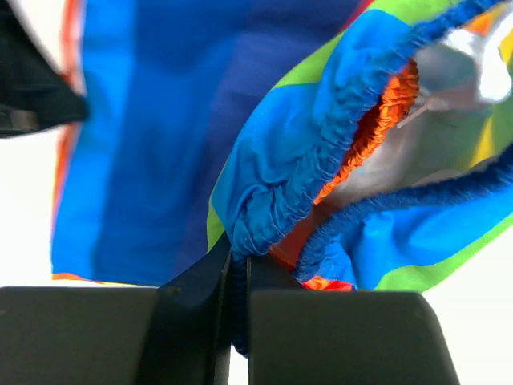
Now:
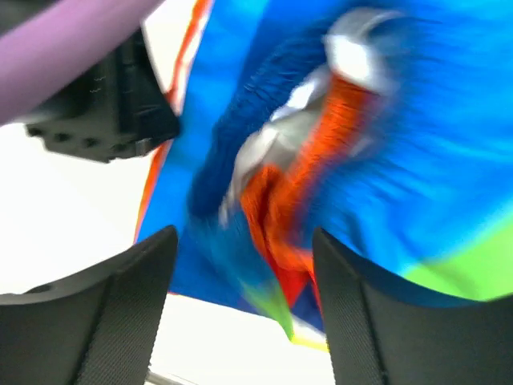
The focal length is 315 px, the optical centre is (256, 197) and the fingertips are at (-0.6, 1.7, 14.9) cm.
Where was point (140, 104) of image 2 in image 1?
[24, 80]
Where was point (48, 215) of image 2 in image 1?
out of view
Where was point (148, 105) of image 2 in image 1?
[38, 83]
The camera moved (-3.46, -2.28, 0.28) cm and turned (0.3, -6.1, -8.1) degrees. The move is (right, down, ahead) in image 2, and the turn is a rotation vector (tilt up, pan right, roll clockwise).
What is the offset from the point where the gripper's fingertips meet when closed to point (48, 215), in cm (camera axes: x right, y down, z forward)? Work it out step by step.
Same point in image 1: out of view, so can't triangulate
Depth ≈ 29.0 cm
Right of the camera ≈ -19.4 cm
Down from the camera ≈ 1.7 cm
From the fingertips = (right, down, depth) − fingertips = (-19.4, 1.7, 29.0) − (-0.6, 1.7, 14.9) = (-18.8, 0.0, 14.1) cm
Between the fingers? no
